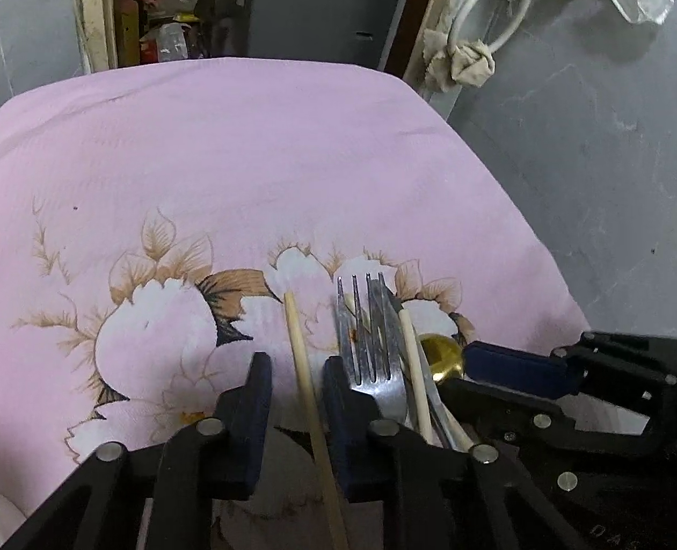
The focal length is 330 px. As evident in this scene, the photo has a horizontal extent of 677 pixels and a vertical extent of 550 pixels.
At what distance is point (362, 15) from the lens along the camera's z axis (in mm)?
819

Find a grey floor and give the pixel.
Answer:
(598,149)

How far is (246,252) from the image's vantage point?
14.4cm

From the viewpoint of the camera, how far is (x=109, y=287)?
0.376ft

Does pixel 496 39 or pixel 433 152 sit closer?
pixel 433 152

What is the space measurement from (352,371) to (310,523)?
2.38 inches

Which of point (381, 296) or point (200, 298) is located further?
point (381, 296)

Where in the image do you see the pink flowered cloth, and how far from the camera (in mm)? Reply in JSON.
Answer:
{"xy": [195, 165], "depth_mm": 167}

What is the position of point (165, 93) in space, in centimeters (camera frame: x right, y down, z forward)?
(-12.8, -14.1, 20.1)

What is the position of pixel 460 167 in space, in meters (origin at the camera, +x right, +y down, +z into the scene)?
(0.101, -0.086, 0.247)

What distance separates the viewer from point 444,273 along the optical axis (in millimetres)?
175

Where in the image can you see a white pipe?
(510,33)

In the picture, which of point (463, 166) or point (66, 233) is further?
point (463, 166)

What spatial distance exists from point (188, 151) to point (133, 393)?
5.47 inches

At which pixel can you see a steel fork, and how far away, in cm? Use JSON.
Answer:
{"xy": [364, 331], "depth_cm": 13.7}

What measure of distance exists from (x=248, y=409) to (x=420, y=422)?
0.067m

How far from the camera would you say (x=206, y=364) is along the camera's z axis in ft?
0.366

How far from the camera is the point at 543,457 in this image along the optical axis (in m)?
0.079

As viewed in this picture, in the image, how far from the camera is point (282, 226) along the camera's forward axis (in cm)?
15.8

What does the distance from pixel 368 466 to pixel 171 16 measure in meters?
1.804

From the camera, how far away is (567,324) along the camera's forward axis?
7.29 inches

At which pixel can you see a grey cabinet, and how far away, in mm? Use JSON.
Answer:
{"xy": [308, 9], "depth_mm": 734}
